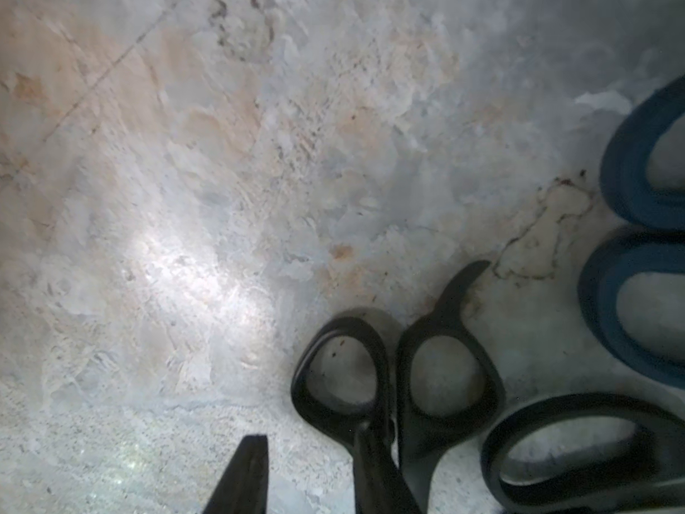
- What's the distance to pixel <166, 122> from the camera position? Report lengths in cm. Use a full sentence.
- In this image, the depth of pixel <166, 122> is roughly 9 cm.
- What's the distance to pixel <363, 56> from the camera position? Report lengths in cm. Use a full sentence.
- In this image, the depth of pixel <363, 56> is roughly 9 cm.
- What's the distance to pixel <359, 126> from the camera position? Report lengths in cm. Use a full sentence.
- In this image, the depth of pixel <359, 126> is roughly 9 cm.
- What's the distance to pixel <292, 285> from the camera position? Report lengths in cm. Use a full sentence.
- In this image, the depth of pixel <292, 285> is roughly 10 cm.
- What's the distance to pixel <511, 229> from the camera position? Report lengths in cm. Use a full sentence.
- In this image, the depth of pixel <511, 229> is roughly 10 cm.
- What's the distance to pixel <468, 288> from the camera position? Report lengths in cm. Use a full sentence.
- In this image, the depth of pixel <468, 288> is roughly 10 cm.
